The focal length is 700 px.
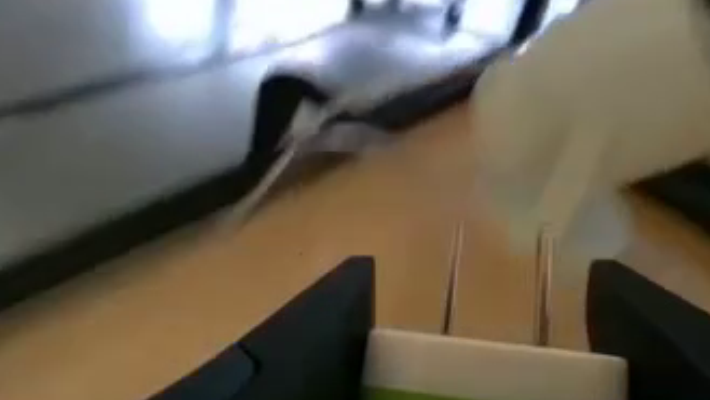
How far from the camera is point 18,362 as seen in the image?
0.301m

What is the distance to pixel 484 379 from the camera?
7.9 centimetres

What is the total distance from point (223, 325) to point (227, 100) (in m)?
1.783

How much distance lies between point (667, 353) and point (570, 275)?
0.349m

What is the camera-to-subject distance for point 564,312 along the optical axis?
386mm

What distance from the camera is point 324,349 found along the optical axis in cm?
7.6

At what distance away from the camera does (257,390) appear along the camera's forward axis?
0.217 feet

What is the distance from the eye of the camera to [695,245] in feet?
1.507

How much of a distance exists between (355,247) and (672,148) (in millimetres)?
177

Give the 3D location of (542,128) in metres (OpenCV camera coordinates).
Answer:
(0.103, -0.039, 0.375)

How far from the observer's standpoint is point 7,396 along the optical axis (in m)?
0.289

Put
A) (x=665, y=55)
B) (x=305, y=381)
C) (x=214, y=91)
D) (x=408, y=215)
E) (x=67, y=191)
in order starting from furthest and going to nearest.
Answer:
(x=214, y=91), (x=67, y=191), (x=408, y=215), (x=665, y=55), (x=305, y=381)

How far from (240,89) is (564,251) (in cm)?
179.9

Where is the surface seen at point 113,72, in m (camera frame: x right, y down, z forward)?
(-0.687, -0.367, 2.043)

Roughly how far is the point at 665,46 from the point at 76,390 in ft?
0.984

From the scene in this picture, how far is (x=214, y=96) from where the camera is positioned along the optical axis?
2.065 m

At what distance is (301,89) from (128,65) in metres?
1.774

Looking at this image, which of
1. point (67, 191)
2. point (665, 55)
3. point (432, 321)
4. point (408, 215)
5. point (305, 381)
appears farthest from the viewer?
point (67, 191)

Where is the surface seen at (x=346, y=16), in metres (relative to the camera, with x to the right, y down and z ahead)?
(-0.029, -0.700, 2.643)

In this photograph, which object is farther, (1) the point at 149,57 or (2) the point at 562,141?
(1) the point at 149,57

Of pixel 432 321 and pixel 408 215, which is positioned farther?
pixel 408 215

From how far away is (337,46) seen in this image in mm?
2444

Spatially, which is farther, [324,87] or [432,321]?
[324,87]
